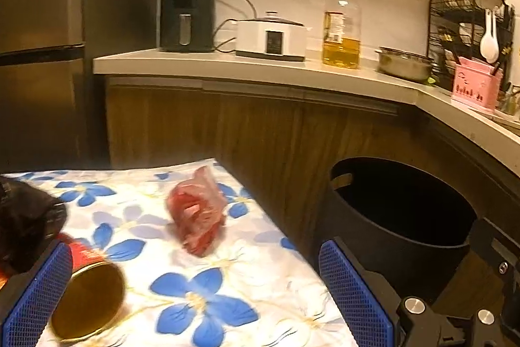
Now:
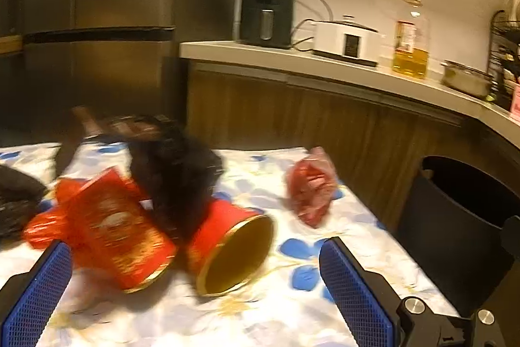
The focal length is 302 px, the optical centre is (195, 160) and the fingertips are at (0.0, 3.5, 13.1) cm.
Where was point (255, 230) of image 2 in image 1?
[97, 278]
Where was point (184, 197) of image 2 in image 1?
[30, 245]
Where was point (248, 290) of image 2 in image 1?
[109, 334]
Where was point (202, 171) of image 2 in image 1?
[36, 220]
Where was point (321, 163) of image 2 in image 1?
[195, 188]
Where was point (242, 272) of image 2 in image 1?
[98, 318]
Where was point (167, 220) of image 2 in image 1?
[13, 270]
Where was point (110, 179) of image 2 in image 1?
out of view
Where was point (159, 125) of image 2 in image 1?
out of view
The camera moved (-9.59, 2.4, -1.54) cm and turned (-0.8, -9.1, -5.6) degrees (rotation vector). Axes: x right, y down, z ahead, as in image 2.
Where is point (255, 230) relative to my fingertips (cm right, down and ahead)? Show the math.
Match in image 1: (97, 278)
Lens distortion: too large to triangulate
Depth ≈ 24.3 cm
Right of the camera ≈ 5.0 cm
Down from the camera ≈ 5.8 cm
Offset = (right, down, depth) - fingertips = (5.0, 5.8, 24.3) - (0.0, 3.5, 13.1) = (5.0, 2.3, 11.2) cm
If I closed now, would that point be between the fingertips? no
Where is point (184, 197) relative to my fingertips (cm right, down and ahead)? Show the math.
Match in image 1: (30, 245)
Lens distortion: too large to triangulate
Depth ≈ 23.9 cm
Right of the camera = (x - centre x) × depth / focal length = (184 - 195) × 23.9 / 302 = -0.9 cm
Down from the camera = (y - centre y) × depth / focal length = (197 - 160) × 23.9 / 302 = 2.9 cm
Offset = (right, down, depth) - fingertips = (-0.9, 2.9, 23.9) - (0.0, 3.5, 13.1) = (-0.9, -0.6, 10.8) cm
If I closed now, would that point be between the fingertips? no
